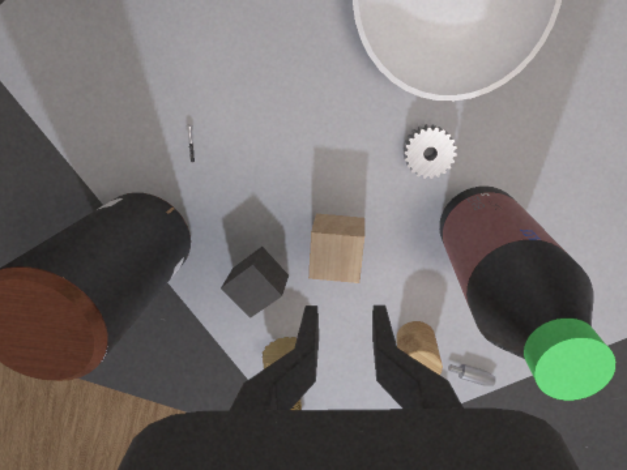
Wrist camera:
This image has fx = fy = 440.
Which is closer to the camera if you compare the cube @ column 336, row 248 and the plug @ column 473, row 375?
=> The cube
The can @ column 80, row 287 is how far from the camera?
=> 21.5 centimetres
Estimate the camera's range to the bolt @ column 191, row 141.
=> 29.8 centimetres
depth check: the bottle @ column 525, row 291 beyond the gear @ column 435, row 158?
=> No
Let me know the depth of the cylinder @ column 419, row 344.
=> 31.1 centimetres
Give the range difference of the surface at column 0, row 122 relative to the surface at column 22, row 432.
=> -139.4 centimetres
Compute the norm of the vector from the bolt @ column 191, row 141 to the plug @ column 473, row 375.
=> 27.3 centimetres
